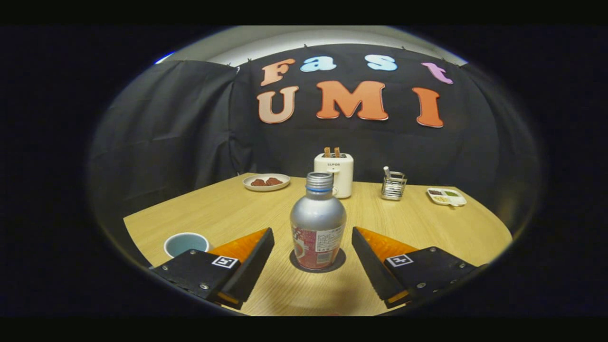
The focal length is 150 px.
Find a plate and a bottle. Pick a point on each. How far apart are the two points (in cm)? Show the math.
Plate: at (266, 182), depth ≈ 68.9 cm
Bottle: at (318, 222), depth ≈ 16.9 cm
Difference across the image ≈ 20.5 cm
Depth difference = 68.9 - 16.9 = 52.0 cm
Distance = √(difference across the image² + depth difference²) = √(20.5² + 52.0²) = 55.9 cm
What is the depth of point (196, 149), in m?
0.84
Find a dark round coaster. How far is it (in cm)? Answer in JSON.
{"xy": [293, 260], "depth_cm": 23.8}
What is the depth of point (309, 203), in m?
0.18
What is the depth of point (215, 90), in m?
0.82
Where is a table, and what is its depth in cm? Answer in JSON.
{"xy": [428, 227], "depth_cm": 28.4}
